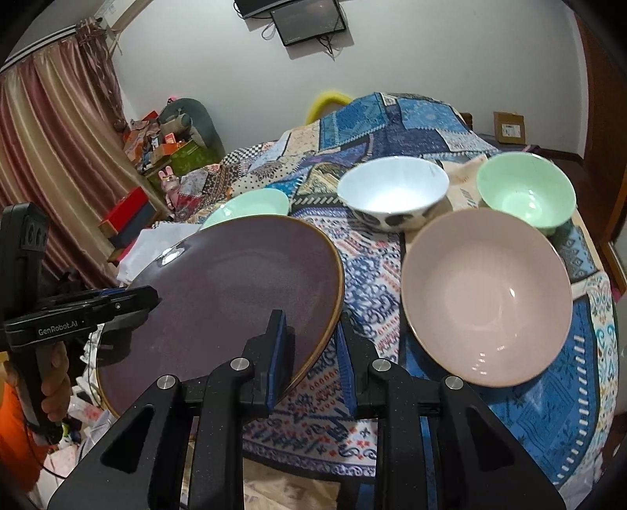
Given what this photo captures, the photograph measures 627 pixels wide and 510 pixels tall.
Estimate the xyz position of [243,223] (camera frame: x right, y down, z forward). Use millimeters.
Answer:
(-52, -31, 192)

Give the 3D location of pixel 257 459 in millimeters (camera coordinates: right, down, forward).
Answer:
(-38, 153, 138)

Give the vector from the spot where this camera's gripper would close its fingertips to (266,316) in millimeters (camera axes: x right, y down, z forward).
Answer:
(-25, -4, 8)

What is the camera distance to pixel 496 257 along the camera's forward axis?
0.181 meters

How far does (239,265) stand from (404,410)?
0.478ft

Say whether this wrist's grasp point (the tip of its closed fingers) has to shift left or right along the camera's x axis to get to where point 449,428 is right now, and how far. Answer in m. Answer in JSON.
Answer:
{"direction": "right", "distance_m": 0.040}

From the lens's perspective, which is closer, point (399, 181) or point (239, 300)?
point (239, 300)

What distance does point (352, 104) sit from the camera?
2.324ft

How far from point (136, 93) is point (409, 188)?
2378 mm

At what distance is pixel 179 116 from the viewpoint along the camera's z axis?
1.370 m

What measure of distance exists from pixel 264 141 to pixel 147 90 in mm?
1207

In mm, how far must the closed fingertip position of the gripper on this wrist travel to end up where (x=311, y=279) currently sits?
27

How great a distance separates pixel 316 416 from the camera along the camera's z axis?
0.524ft

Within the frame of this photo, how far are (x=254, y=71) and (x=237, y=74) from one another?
126 millimetres

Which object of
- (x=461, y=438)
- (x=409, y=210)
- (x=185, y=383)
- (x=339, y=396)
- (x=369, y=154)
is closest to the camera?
(x=461, y=438)

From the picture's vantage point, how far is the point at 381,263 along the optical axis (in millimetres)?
236

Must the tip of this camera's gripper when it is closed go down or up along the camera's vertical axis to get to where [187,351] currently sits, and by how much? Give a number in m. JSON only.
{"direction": "down", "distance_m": 0.022}

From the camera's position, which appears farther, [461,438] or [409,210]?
[409,210]

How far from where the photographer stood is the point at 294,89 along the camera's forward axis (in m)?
1.295

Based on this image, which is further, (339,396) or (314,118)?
(314,118)

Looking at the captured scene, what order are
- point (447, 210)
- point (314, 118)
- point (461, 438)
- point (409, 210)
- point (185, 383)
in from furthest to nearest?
point (314, 118)
point (447, 210)
point (409, 210)
point (185, 383)
point (461, 438)

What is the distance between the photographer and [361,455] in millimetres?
125

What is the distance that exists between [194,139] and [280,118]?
2.137 ft

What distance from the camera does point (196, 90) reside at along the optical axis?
134.9cm

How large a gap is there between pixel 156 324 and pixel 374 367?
0.160m

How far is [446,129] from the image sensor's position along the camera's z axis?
1.661ft

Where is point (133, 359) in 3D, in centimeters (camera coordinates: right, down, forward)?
(-12.4, 7.1, 13.0)
